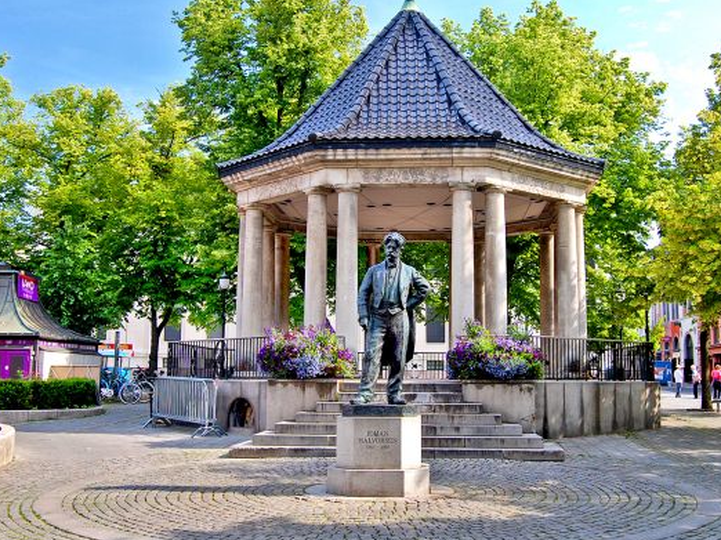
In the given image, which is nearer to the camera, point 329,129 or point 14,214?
point 329,129

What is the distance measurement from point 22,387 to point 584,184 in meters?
17.6

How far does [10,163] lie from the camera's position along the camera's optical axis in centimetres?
3903

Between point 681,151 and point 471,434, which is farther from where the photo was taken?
point 681,151

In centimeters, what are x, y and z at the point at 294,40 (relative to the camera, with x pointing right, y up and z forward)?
(-230, 805, 2741)

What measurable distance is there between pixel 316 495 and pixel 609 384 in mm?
10394

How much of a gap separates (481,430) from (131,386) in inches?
912

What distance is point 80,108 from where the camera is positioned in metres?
41.4

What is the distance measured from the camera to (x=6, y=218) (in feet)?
124

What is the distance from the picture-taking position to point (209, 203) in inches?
1133

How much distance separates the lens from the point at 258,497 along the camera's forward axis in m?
10.1

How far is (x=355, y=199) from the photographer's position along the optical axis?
60.6 feet

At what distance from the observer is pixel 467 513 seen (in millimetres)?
9101

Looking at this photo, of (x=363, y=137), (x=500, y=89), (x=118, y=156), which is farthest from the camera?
(x=118, y=156)

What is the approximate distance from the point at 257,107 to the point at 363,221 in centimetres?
612

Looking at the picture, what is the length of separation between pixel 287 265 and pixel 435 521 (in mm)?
16960

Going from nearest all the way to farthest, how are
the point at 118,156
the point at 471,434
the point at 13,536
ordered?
the point at 13,536
the point at 471,434
the point at 118,156

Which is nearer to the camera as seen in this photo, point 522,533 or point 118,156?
point 522,533

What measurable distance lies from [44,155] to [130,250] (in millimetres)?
9480

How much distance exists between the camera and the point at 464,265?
18017mm

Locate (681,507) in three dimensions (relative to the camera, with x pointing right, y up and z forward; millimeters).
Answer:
(3958, -2928, 9572)

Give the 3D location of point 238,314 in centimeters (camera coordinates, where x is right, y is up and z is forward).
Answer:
(-330, -119, 2124)

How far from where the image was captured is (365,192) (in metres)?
21.0
